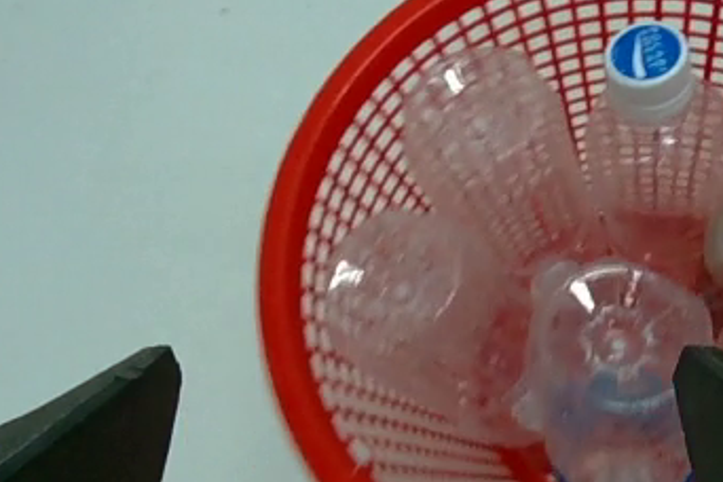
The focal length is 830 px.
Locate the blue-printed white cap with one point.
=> (650, 72)
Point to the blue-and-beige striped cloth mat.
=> No blue-and-beige striped cloth mat in this image
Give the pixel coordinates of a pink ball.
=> Not in frame
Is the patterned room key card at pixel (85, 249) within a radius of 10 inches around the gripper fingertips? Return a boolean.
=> Patterned room key card not found
